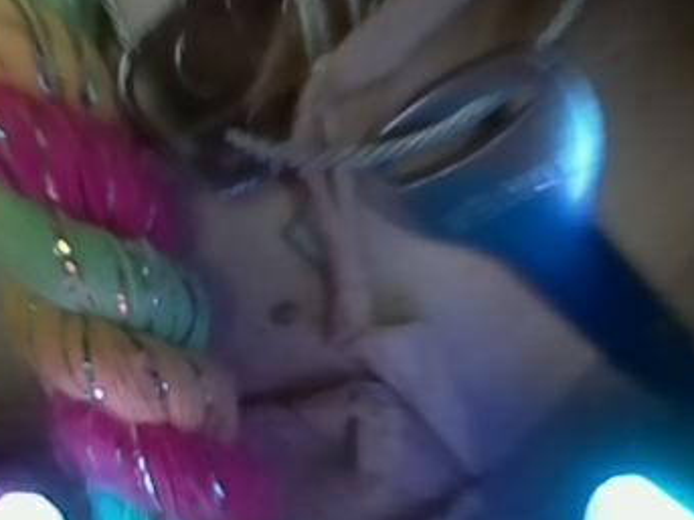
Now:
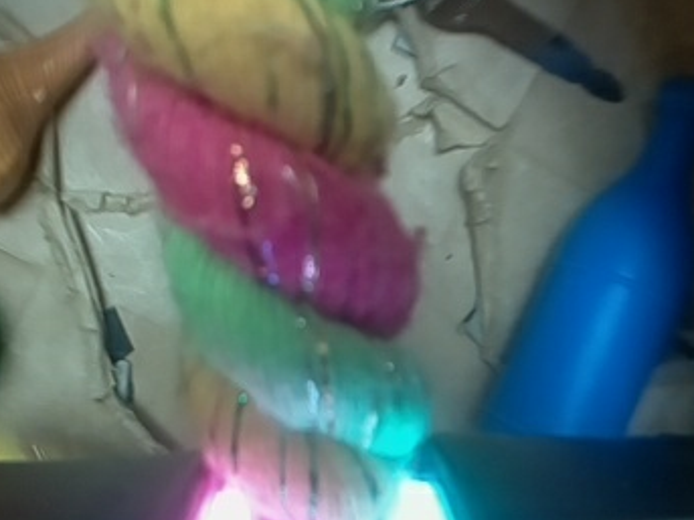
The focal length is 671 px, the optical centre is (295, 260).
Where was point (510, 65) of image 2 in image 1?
[543, 339]
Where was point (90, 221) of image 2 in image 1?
out of view
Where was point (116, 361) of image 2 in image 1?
out of view
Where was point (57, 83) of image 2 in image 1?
out of view
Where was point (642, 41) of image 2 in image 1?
out of view
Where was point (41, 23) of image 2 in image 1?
out of view
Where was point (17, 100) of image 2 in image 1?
out of view
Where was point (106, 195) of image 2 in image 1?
out of view
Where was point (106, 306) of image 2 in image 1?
out of view
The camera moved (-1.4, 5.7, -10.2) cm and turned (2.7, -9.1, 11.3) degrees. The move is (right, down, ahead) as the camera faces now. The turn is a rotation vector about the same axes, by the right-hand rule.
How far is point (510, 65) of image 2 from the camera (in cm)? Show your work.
Match in image 1: (543, 339)
Lens distortion: small
Corrected for the turn = (543, 339) rotated by (-2.7, 9.1, -11.3) degrees = (689, 313)
Shift in y = 313 - 65 = 248 px
Pixels from centre = 313 - 260 = 53 px
Depth = (focal length × move down - pixels from centre × move ahead) / shift = (671 × 5.7 - 53 × (-10.2)) / 248 = (3824.7 - (-540.6)) / 248 = 4365.3 / 248 = 17.6 cm
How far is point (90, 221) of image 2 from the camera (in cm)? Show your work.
Match in image 1: out of view, so can't triangulate
Estimated depth ≈ 17.7 cm
